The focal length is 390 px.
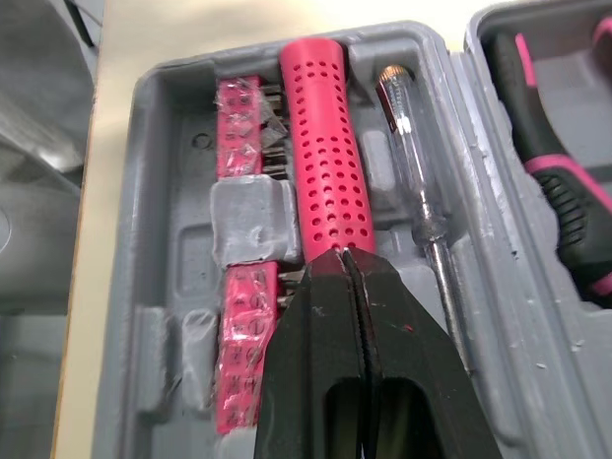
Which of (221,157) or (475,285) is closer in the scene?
(475,285)

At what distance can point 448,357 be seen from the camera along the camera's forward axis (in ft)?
0.197

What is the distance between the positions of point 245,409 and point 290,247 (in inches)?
1.90

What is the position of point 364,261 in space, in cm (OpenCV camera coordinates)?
(1.4, 0.8, 9.4)

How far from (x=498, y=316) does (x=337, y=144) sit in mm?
71

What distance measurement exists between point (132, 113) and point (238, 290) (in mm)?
87

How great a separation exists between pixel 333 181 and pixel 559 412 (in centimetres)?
8.4

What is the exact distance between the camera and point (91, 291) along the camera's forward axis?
0.474 feet

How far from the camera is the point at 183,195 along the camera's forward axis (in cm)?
14.6

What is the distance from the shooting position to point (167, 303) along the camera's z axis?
12.7 centimetres

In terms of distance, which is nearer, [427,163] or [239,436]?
[239,436]

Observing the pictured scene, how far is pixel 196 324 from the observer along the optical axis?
0.115m

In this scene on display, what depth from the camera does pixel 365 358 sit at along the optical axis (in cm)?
6.0

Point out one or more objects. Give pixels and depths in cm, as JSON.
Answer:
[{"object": "pink handle", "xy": [323, 160], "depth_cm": 12.5}, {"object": "open tool case", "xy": [127, 239], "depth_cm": 12.9}]

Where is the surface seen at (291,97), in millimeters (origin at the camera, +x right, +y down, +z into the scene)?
(-5, -48, 140)

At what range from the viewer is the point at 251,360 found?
10.6cm

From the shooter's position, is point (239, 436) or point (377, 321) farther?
point (239, 436)

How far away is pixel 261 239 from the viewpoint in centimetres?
12.1
